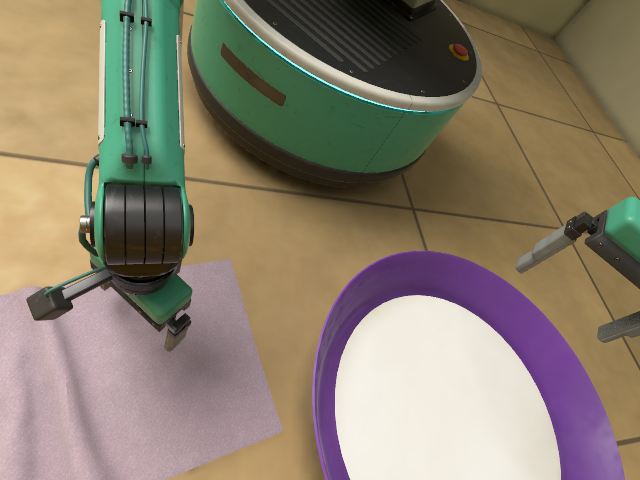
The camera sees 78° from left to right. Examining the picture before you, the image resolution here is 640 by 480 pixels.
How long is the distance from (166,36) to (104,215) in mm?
187

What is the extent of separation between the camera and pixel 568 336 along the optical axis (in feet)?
2.920

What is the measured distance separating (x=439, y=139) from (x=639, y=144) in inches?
43.58

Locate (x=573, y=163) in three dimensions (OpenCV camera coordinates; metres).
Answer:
(0.869, -0.262, 1.367)

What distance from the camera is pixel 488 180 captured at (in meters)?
1.103

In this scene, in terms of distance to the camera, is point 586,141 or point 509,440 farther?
point 586,141

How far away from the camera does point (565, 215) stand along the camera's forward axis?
1.163 metres

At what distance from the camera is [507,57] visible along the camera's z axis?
1.657m

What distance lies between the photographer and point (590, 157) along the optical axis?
1.447 metres

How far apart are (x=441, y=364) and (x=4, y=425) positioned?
575 millimetres

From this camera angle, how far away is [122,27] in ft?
1.209

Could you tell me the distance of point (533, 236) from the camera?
41.08 inches

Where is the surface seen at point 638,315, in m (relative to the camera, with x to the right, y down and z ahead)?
(0.346, 0.082, 0.432)

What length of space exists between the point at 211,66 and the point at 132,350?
485 mm

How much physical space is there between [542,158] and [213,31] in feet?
3.631

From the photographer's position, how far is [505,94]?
1.452m

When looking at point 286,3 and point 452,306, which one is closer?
point 286,3

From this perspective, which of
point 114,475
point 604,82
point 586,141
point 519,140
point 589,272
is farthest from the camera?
point 604,82

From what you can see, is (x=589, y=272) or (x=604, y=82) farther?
(x=604, y=82)

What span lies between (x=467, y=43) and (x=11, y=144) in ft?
2.849

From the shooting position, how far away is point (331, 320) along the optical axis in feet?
1.786

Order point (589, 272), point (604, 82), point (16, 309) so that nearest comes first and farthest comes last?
point (16, 309), point (589, 272), point (604, 82)

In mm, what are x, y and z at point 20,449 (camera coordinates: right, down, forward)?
(-326, 228, 433)
